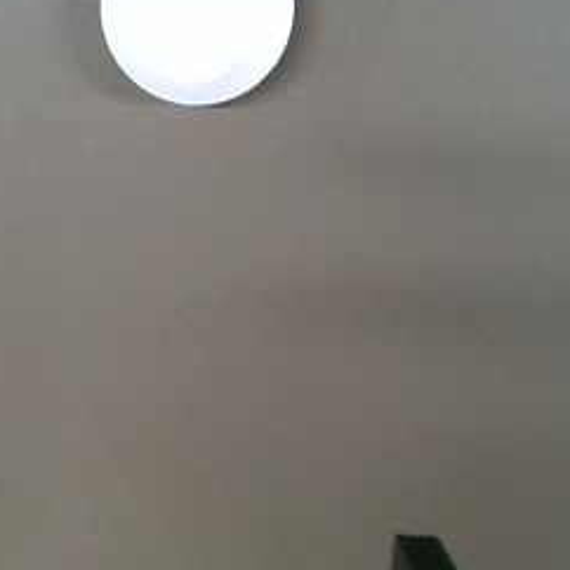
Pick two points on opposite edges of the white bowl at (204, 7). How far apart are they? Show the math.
Physical size ≈ 12.3 cm
Opposite edges: (102, 7), (293, 7)
Size in pixels = 293 - 102 = 191 px
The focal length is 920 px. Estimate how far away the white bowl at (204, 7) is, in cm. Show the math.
Depth = focal length * physical size / size in pixels = 920 * 12.3 / 191 = 59.2 cm
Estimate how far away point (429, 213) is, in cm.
63.4
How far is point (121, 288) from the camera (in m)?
0.65
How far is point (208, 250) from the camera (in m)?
0.64
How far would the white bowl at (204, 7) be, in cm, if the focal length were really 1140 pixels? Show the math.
Depth = focal length * physical size / size in pixels = 1140 * 12.3 / 191 = 73.4 cm
